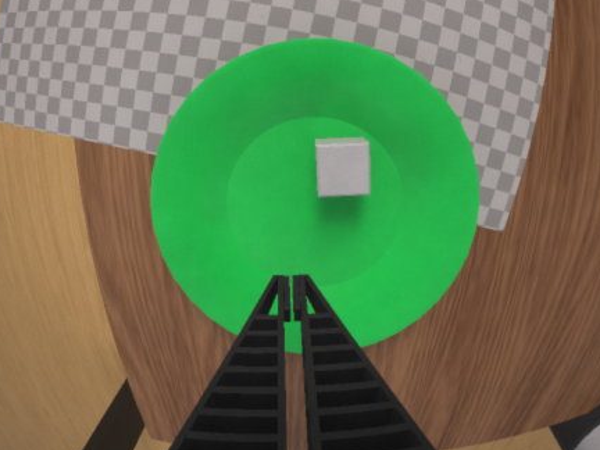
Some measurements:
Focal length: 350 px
(1) distance camera the block @ column 342, row 167
Use cm. Use a full sentence.
Solution: The distance from the camera to the block @ column 342, row 167 is 14.9 centimetres.
(2) Distance from the plate @ column 271, row 209 to the surface at column 300, row 400, in cm? Use a full sentence.
Solution: From the surface at column 300, row 400 to the plate @ column 271, row 209 it is 14.8 centimetres.
(3) Estimate the distance from the camera to the plate @ column 271, row 209. Use cm. Use a full sentence.
Solution: The distance from the camera to the plate @ column 271, row 209 is 18.1 centimetres.
(4) What's the distance to the surface at column 464, row 438 from the camera position, in cm? Use a full sentence.
Solution: The surface at column 464, row 438 is at a depth of 25.5 centimetres.
(5) How far into the scene is the surface at column 506, row 96, counting from the camera, in cm? Use a full sentence.
Solution: In this image, the depth of the surface at column 506, row 96 is roughly 15.9 centimetres.
(6) What's the distance from my viewpoint to the surface at column 120, row 22, in cm? Use a full sentence.
Solution: The camera is separated from the surface at column 120, row 22 by 15.1 centimetres.
